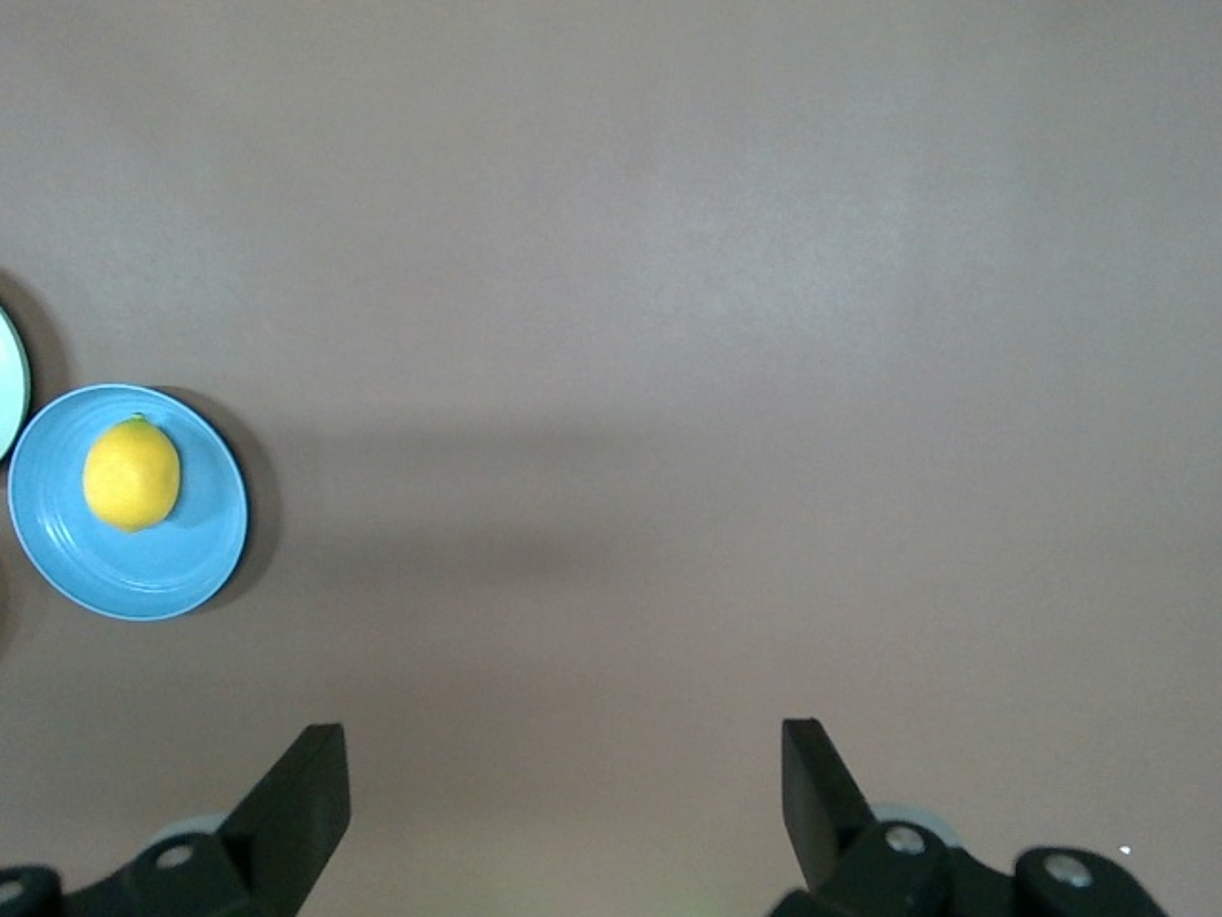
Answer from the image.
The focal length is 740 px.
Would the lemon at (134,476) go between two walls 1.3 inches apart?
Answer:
No
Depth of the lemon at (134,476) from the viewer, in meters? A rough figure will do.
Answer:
~0.56 meters
